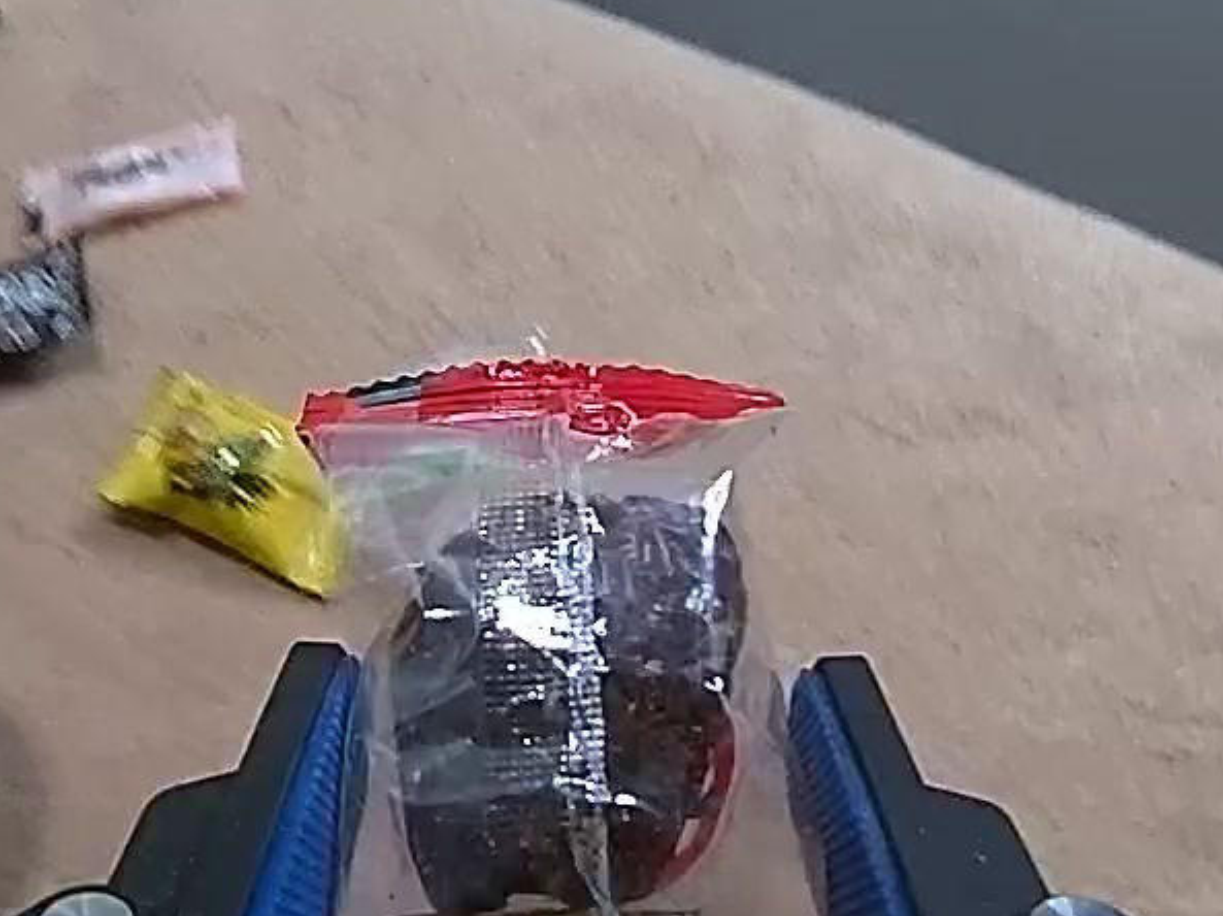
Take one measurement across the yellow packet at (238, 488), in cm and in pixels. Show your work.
True size ~ 2.6 cm
Edges: (212, 548), (273, 410)
Size in the image = sqrt((273 - 212)**2 + (548 - 410)**2) = 151 px
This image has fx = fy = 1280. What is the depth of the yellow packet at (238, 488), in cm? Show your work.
Depth = focal length * true size / size in the image = 1280 * 2.6 / 151 = 22.0 cm
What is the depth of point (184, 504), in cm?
20.6
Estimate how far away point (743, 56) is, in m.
0.824
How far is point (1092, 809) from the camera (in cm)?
16.7
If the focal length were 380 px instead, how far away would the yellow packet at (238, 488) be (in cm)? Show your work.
Depth = focal length * true size / size in the image = 380 * 2.6 / 151 = 6.5 cm
